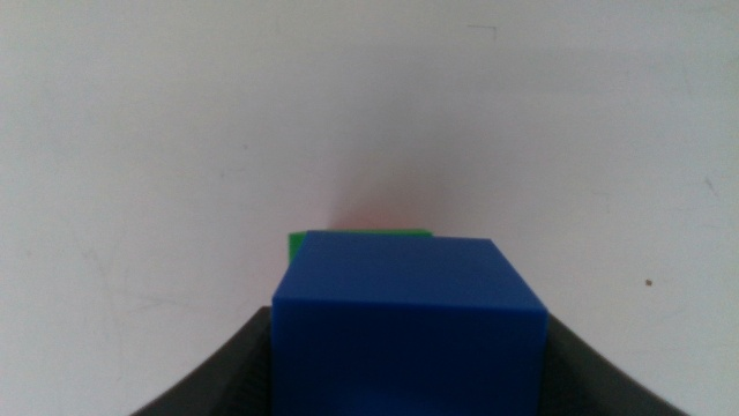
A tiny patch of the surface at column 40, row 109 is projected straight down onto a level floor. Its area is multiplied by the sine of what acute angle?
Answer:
90 deg
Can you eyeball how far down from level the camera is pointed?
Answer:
89 deg
